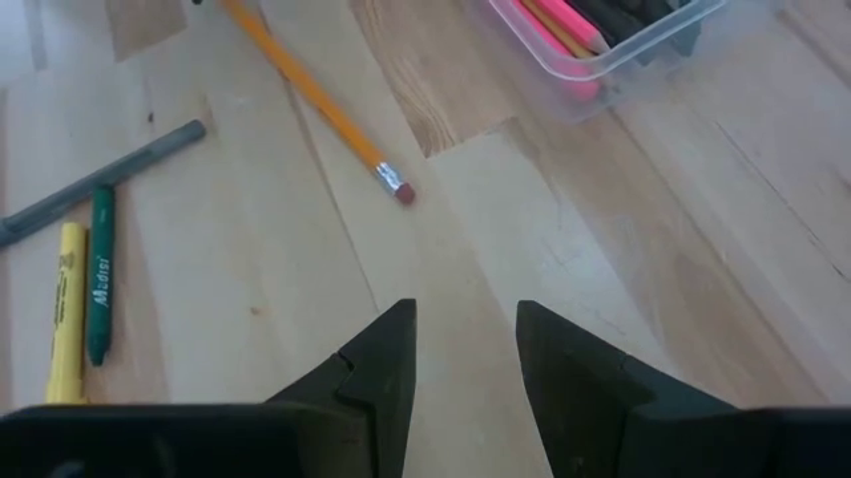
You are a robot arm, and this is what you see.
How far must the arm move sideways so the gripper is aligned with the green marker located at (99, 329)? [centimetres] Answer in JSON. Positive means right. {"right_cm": -15.5}
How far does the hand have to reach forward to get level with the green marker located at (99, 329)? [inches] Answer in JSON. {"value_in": 2.6}
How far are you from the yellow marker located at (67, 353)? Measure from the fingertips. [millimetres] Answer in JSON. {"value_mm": 185}
